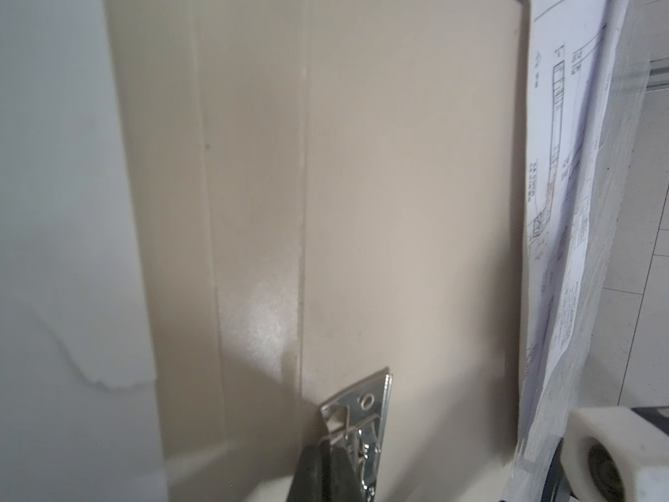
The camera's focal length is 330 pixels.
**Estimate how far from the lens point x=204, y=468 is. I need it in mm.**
Approximately 76mm.

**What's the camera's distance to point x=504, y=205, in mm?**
Maybe 158mm.

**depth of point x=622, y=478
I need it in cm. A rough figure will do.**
That's 11cm.

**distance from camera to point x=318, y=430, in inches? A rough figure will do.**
It's roughly 4in from the lens.

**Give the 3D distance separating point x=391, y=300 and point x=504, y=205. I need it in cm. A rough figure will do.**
8cm or so.

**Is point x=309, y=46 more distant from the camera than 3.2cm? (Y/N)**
Y.

